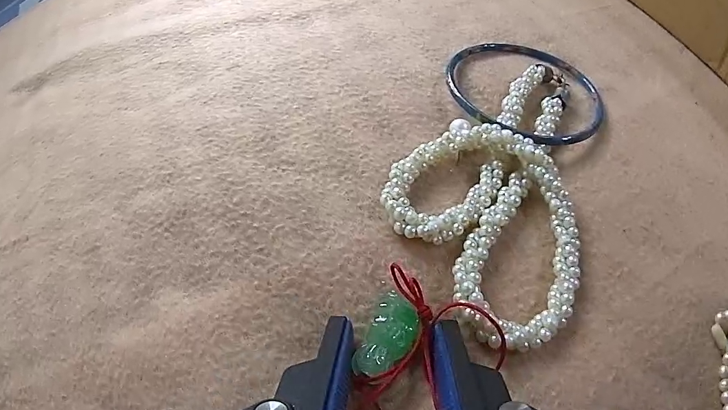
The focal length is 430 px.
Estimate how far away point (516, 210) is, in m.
0.144
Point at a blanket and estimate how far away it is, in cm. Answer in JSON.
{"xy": [129, 210], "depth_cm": 14.6}
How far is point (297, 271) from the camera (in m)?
0.133
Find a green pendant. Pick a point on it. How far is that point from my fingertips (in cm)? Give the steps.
Where the fingertips would meet: pixel (387, 335), depth ≈ 13.1 cm
Green pendant: pixel (393, 329), depth ≈ 11.9 cm
Forward = object depth − fingertip depth = 11.9 − 13.1 = -1.2 cm
Right of the fingertips ≈ 0.2 cm
Down from the fingertips ≈ -0.5 cm
Distance = √(forward² + right² + down²) = √((-1.2)² + 0.2² + (-0.5)²) = 1.3 cm
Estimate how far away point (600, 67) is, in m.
0.184
